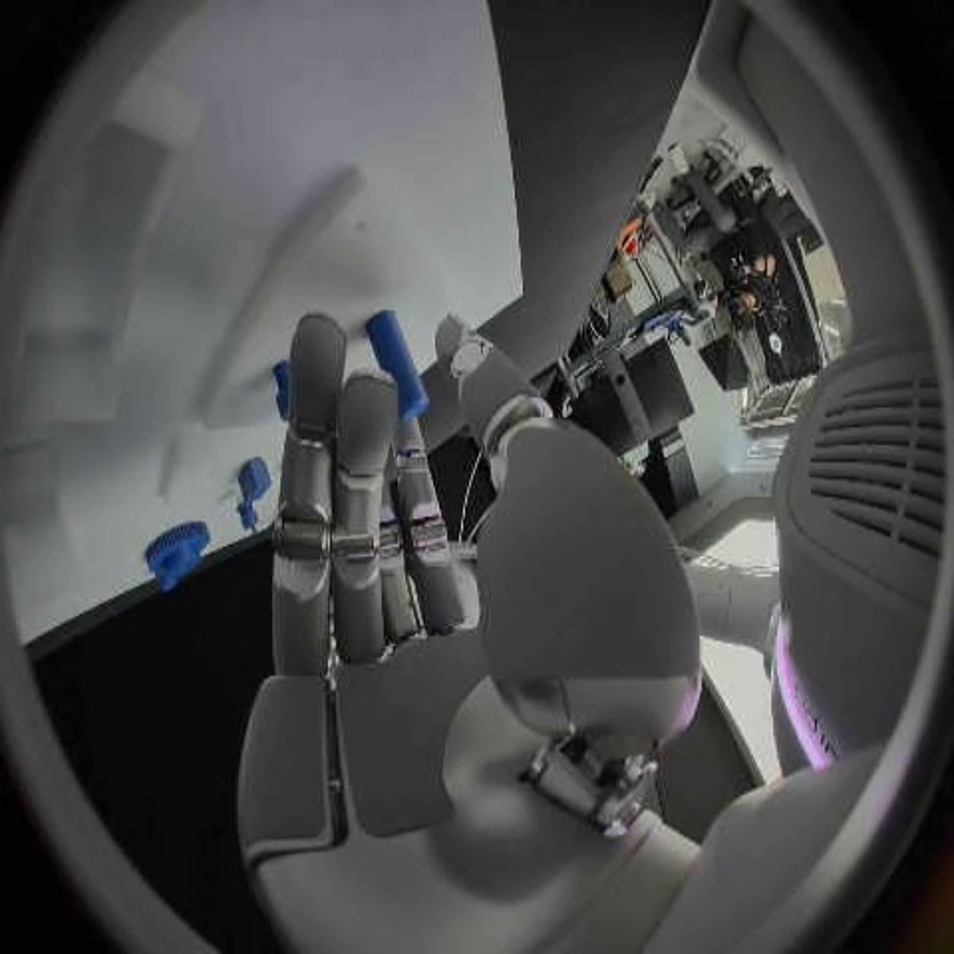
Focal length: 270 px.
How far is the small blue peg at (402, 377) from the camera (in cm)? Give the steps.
Physical size ~ 4.7 cm
Edges: (376, 313), (418, 416)
Size in the image = sqrt((418 - 376)**2 + (416 - 313)**2) = 111 px
Depth = focal length * physical size / size in the image = 270 * 4.7 / 111 = 11.4 cm
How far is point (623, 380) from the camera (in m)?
1.054
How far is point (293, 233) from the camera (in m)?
0.058
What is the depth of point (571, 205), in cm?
12.5
